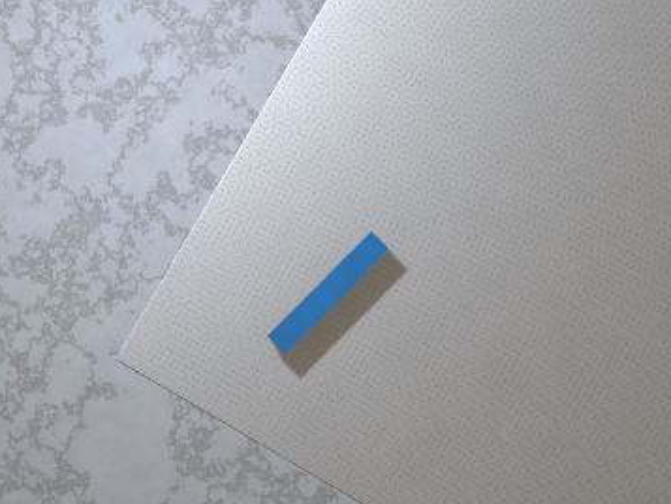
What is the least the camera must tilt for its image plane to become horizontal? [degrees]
1

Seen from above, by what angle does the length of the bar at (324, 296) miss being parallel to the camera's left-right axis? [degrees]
45

